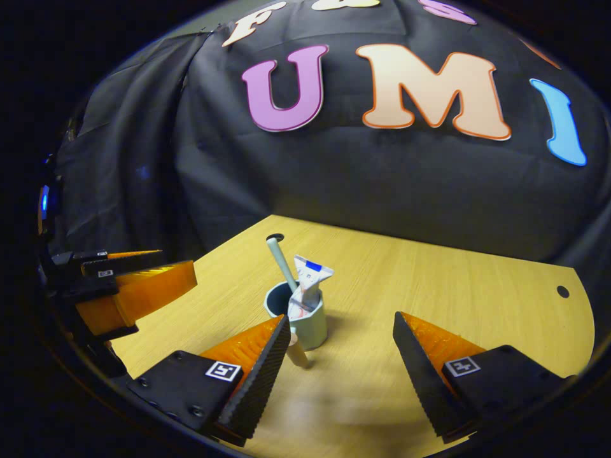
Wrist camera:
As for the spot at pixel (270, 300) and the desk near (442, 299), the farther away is the desk near (442, 299).
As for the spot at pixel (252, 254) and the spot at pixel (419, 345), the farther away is the spot at pixel (252, 254).
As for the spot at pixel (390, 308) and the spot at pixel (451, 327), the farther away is the spot at pixel (390, 308).
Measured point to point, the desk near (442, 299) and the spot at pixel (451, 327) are 3.5 in apart.
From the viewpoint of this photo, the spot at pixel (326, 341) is 13.1 in away.
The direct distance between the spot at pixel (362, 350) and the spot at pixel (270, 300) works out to 7.8 in.
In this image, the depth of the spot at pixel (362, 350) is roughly 11.7 in.
